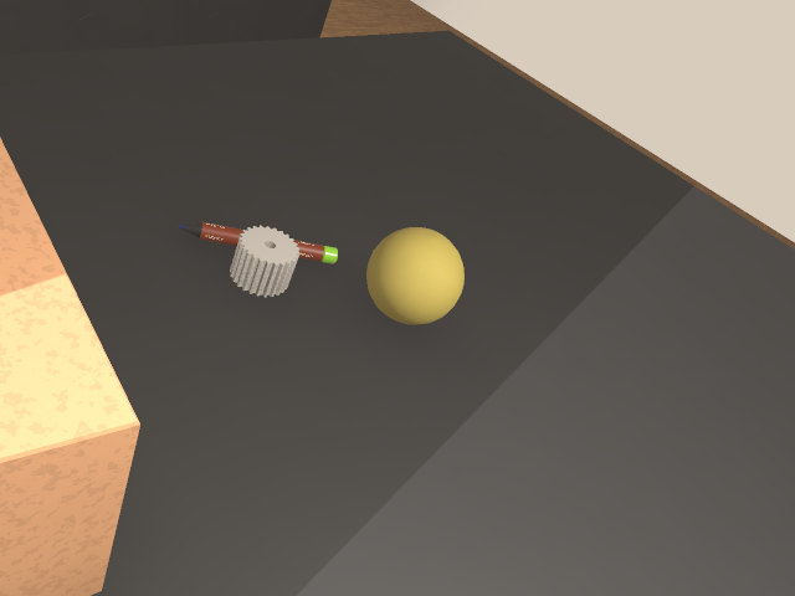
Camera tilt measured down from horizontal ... 35°
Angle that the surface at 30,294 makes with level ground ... 0°
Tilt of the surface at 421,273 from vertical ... 39°
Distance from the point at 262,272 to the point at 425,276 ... 3.4 inches
